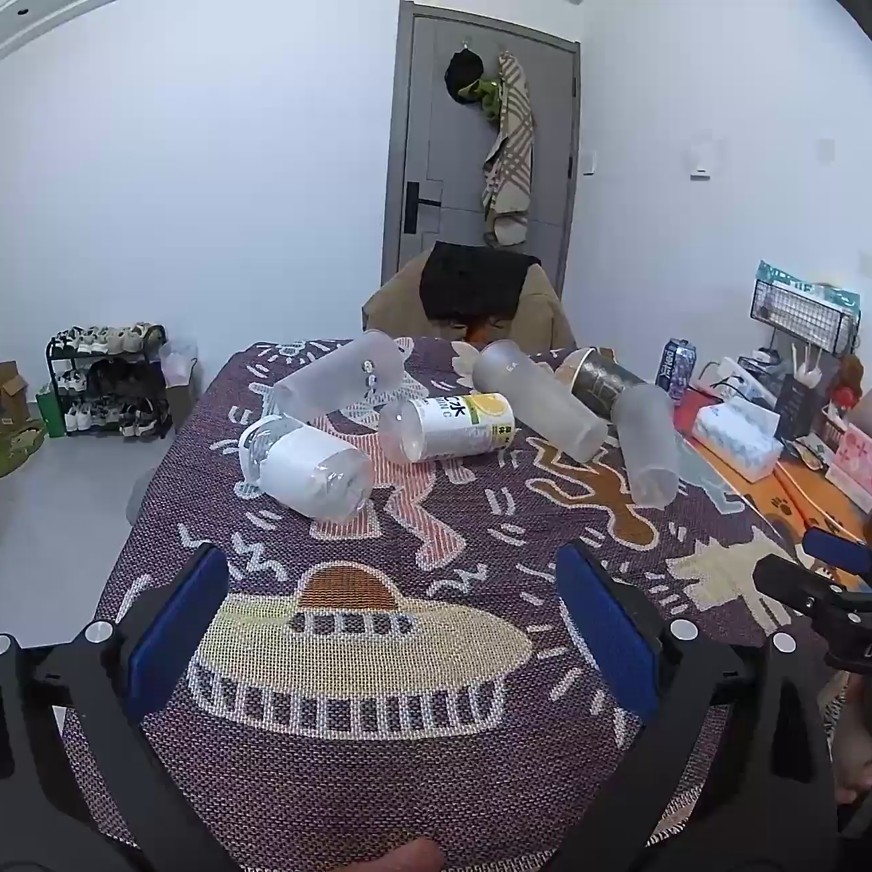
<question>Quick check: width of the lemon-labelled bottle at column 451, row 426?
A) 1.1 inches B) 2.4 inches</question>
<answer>B</answer>
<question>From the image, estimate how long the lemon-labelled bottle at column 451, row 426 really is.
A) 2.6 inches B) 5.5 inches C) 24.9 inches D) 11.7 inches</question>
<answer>B</answer>
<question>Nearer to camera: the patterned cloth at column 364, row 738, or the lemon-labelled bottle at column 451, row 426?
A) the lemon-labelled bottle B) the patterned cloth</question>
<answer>B</answer>
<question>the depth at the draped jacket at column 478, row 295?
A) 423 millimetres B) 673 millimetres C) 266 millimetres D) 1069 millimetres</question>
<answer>D</answer>
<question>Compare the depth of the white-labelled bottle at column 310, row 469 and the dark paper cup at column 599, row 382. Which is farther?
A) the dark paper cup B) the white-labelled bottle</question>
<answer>A</answer>
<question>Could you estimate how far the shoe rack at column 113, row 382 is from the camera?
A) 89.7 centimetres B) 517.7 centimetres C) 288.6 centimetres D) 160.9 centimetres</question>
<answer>D</answer>
